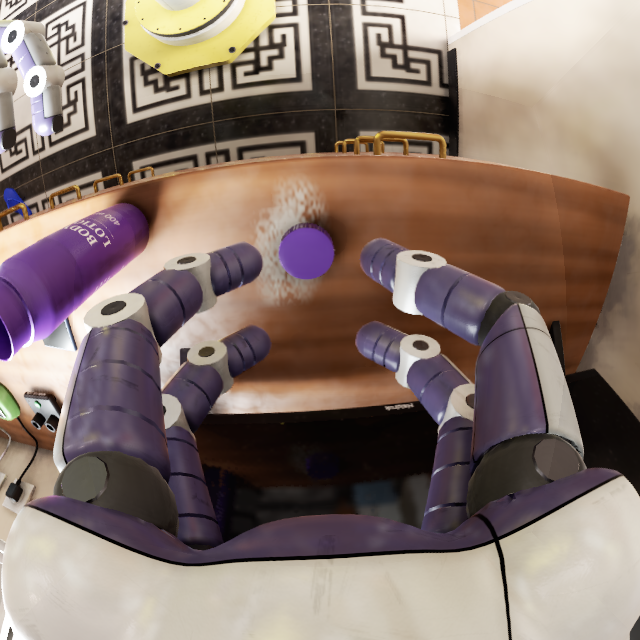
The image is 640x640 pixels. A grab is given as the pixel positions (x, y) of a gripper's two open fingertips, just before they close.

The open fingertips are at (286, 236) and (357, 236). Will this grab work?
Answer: No

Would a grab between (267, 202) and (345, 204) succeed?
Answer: No

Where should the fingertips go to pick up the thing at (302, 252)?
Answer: [[269, 249], [343, 248]]

